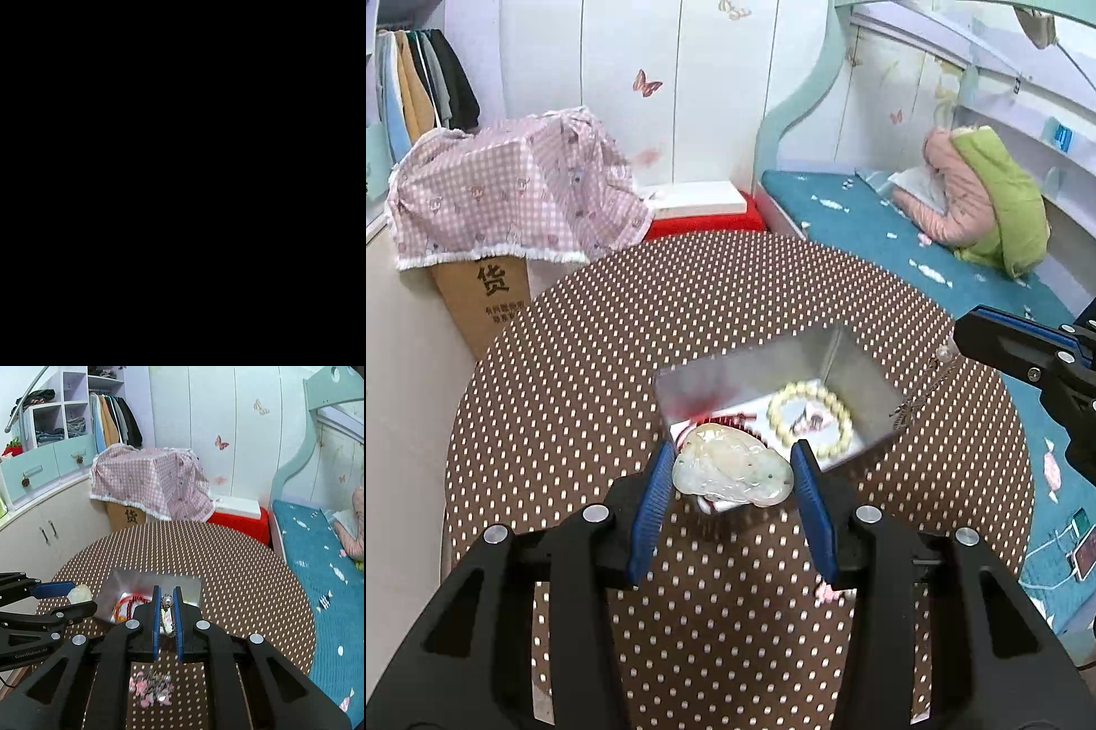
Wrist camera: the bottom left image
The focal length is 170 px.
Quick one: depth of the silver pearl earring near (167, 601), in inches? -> Around 5.0 inches
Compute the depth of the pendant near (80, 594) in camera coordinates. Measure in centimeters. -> Around 16.1 centimeters
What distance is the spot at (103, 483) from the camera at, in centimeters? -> Around 101.2 centimeters
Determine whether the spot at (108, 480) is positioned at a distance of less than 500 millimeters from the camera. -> No
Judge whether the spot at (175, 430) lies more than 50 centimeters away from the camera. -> Yes
